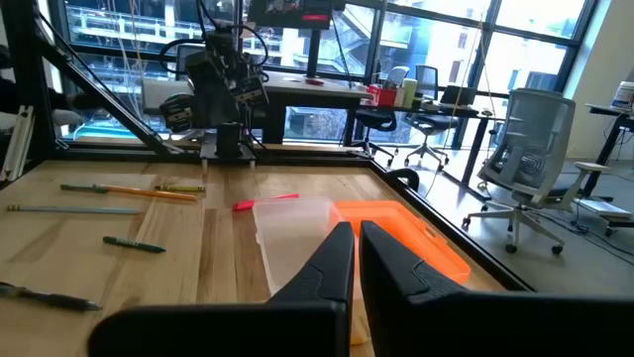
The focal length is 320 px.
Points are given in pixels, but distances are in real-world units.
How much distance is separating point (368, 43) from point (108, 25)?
7.623ft

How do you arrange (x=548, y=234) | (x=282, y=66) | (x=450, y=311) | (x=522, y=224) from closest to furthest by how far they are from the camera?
(x=450, y=311)
(x=548, y=234)
(x=522, y=224)
(x=282, y=66)

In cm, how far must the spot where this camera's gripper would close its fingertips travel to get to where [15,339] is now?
35.3

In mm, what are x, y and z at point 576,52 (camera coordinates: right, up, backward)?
(3012, 1499, -3758)

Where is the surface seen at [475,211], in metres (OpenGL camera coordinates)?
(1.271, -0.266, -2.625)

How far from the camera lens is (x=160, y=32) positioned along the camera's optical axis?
9.080ft

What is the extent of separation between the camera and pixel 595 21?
11.732ft

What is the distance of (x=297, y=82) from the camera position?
123.3 centimetres

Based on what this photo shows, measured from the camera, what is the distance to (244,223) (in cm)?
51.7

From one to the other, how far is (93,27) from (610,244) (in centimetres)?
443.7

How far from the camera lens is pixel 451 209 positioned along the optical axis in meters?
2.605

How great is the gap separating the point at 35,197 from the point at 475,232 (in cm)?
241.4

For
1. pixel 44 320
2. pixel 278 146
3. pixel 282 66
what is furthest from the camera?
pixel 282 66

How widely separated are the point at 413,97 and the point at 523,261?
1361 mm

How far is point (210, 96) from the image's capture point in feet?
1.809

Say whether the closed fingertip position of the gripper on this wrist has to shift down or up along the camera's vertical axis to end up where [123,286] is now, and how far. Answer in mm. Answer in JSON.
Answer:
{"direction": "down", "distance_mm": 101}

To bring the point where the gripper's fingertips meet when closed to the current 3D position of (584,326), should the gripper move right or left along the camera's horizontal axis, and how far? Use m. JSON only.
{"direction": "right", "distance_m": 0.018}

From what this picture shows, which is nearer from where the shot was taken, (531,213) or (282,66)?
(531,213)

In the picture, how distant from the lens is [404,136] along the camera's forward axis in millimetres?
3635

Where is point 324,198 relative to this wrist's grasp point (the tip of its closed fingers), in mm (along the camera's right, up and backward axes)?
(-4, -18, -486)

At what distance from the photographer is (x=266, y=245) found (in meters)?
0.469

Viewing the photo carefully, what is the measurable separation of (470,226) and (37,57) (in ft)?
8.168

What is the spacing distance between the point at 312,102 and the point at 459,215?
1.863 meters

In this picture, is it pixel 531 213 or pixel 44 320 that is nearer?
pixel 44 320

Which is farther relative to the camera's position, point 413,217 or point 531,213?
point 531,213

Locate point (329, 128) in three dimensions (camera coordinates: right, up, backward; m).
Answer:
(0.084, 0.492, -3.130)

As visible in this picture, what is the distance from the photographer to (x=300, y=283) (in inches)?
2.58
